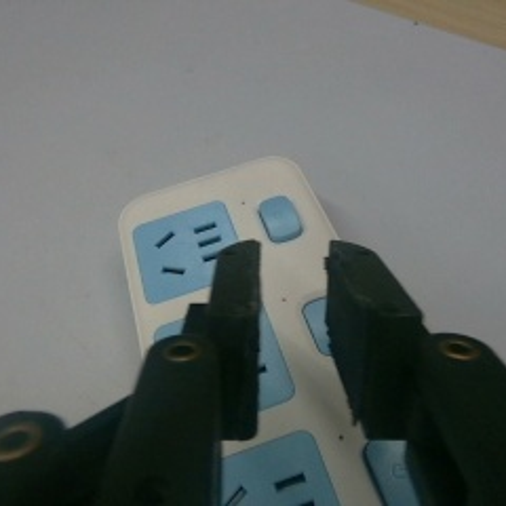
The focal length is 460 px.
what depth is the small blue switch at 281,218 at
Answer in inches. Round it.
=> 6
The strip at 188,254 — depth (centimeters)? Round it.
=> 15
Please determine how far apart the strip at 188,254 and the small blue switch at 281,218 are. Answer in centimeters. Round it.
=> 3
